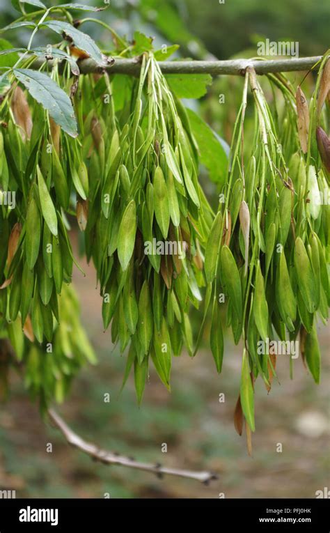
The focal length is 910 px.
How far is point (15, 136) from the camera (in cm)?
46.3
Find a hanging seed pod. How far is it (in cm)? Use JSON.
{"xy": [247, 392], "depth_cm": 42.5}
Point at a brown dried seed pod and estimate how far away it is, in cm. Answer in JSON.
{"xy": [302, 119], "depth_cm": 45.9}
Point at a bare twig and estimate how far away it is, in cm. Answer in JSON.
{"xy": [197, 66], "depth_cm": 50.2}
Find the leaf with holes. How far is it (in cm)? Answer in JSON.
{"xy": [49, 97], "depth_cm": 43.7}
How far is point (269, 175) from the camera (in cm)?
43.5
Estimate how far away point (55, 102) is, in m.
0.437
